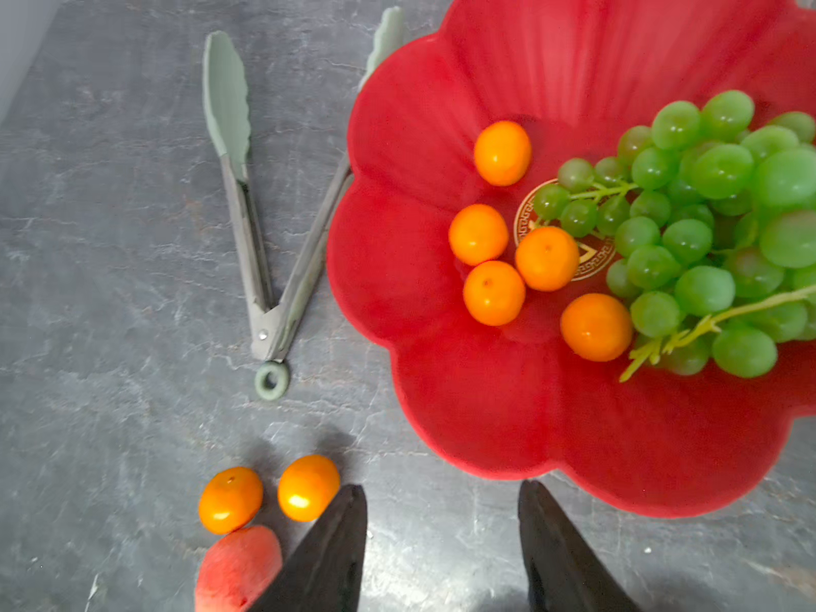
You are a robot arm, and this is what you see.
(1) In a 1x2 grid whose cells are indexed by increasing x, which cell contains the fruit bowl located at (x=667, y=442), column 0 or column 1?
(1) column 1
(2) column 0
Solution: 1
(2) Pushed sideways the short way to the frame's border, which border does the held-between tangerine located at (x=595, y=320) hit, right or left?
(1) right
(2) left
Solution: 1
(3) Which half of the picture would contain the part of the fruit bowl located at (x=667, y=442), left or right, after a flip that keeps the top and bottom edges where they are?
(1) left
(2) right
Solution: 1
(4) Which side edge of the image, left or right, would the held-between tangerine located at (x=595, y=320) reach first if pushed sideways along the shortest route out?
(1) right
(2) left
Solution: 1
